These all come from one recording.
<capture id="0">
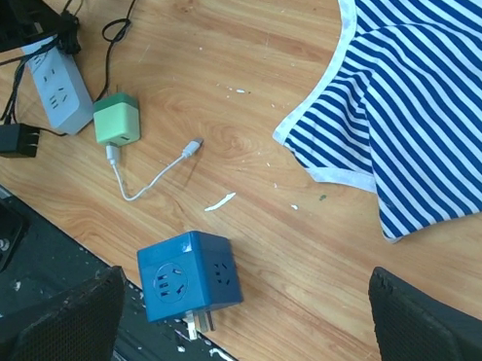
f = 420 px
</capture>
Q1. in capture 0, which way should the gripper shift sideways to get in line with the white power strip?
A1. left

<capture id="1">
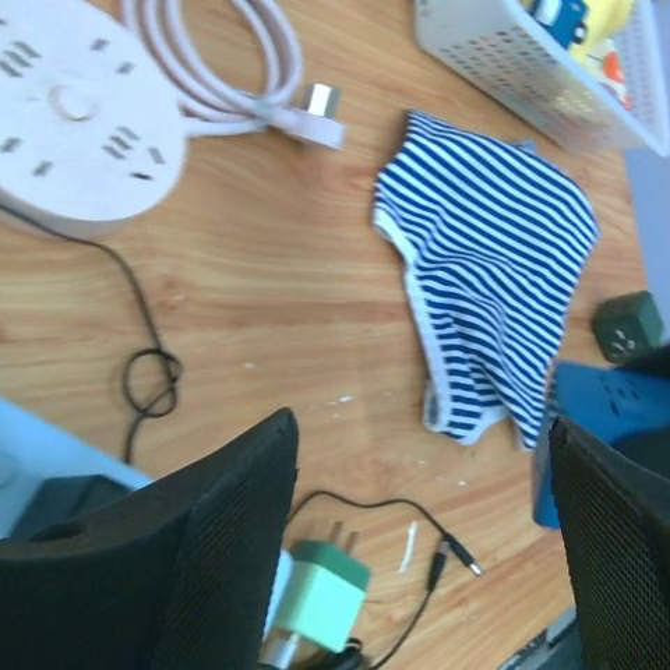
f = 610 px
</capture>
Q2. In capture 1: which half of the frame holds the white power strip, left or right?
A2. left

